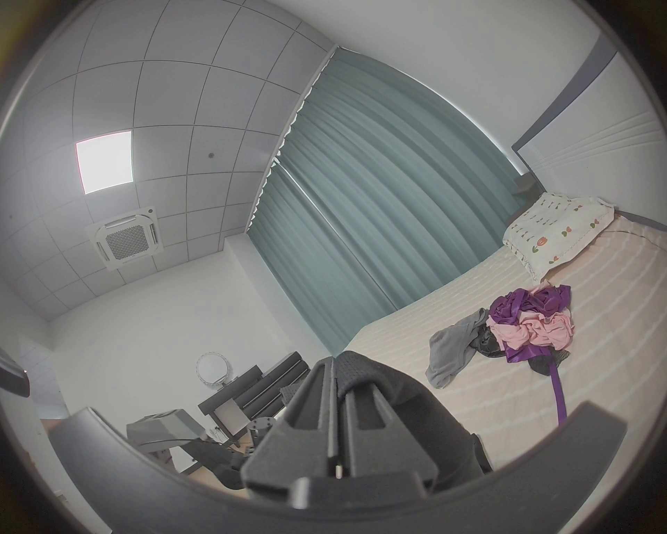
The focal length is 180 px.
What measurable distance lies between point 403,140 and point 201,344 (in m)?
3.653

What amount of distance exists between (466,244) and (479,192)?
0.448 m

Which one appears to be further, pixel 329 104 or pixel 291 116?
pixel 291 116

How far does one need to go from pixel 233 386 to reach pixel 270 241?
2279 mm

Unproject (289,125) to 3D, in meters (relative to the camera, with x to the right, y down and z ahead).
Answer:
(-0.560, -1.846, 1.933)

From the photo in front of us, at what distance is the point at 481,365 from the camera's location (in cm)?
41.0

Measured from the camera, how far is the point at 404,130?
129.1 cm

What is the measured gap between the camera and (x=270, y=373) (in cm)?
231.8

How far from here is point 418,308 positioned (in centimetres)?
125.1

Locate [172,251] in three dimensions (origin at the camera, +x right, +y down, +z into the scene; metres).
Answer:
(-2.597, -0.264, 2.314)

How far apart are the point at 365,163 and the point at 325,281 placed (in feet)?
5.048

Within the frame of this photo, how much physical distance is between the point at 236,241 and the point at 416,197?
3092 mm

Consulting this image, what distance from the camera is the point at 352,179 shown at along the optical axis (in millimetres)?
1752

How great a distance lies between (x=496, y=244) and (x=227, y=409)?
12.132ft

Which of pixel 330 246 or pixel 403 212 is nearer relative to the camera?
pixel 403 212

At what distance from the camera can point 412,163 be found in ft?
4.480

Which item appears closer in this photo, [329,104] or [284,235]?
[329,104]

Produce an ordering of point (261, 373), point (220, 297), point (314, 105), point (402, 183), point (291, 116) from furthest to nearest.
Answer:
1. point (220, 297)
2. point (261, 373)
3. point (291, 116)
4. point (314, 105)
5. point (402, 183)

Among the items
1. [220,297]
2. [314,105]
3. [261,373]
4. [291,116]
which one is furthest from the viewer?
[220,297]

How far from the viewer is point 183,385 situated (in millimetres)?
1830

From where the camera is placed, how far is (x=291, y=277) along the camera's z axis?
2.902 metres

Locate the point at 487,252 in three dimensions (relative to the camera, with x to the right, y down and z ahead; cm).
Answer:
(129.7, -12.8, 122.3)

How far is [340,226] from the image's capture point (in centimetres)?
203.3
